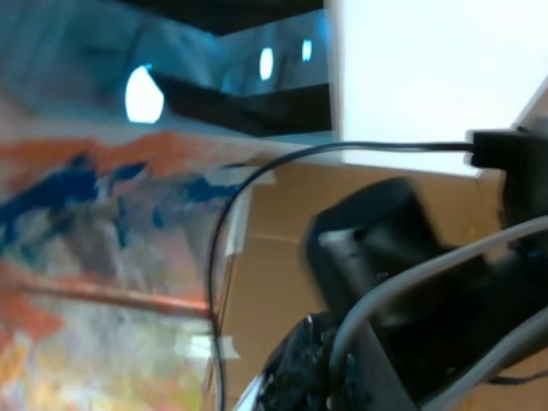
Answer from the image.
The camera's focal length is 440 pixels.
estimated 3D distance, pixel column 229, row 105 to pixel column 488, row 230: 70.6 cm
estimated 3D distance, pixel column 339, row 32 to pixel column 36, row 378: 104.8 cm
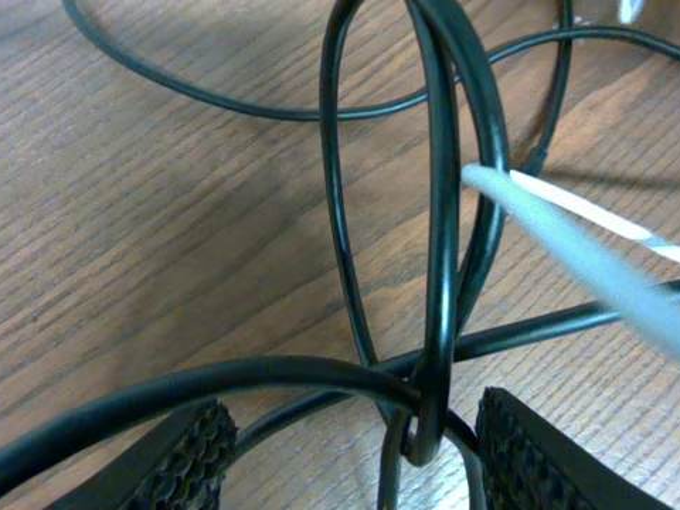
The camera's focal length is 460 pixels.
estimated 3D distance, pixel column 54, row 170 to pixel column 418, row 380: 17.6 cm
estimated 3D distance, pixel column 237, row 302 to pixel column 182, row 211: 4.3 cm
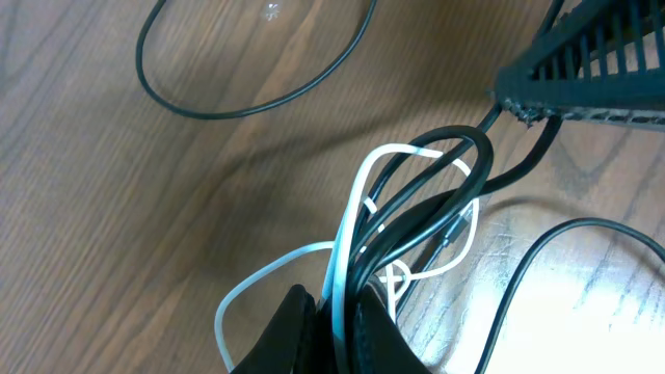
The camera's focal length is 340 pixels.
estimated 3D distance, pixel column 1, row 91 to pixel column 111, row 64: 10.8 cm
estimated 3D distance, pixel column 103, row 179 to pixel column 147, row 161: 4.0 cm
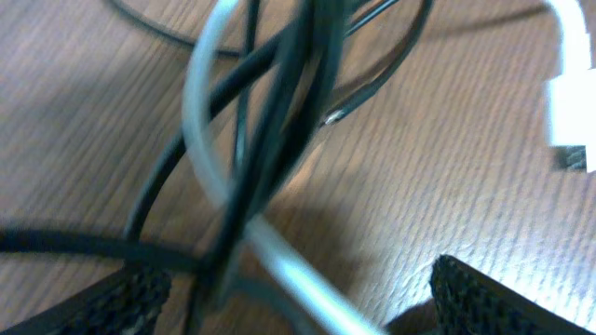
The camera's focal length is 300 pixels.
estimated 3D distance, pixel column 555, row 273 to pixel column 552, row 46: 11.4 cm
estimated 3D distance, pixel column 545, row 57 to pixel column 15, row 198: 28.4 cm
